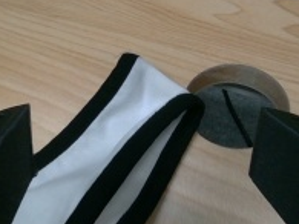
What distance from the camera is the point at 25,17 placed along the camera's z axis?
0.734 ft

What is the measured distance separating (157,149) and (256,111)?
0.173 ft

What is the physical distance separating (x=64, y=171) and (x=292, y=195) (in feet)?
0.338

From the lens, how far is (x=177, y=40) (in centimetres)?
19.8

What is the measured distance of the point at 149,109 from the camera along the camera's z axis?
0.553ft

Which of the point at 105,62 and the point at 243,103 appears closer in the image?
the point at 243,103

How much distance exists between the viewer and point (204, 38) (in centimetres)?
19.7

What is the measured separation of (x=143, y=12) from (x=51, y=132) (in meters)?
0.098

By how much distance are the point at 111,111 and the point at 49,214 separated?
0.187 ft

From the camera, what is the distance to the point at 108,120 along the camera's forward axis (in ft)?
0.547

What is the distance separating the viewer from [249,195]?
0.484 feet

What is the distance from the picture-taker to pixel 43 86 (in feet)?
0.619

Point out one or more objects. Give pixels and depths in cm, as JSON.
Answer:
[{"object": "strap", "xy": [147, 95], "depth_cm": 17.1}]

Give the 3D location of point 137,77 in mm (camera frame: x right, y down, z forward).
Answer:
(-7, -18, 172)

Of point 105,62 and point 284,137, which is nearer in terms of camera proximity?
point 284,137

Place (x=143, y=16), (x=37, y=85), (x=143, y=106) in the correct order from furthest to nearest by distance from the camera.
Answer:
(x=143, y=16) → (x=37, y=85) → (x=143, y=106)

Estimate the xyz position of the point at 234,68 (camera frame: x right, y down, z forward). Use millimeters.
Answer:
(44, -23, 184)

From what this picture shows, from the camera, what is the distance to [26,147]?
0.304ft
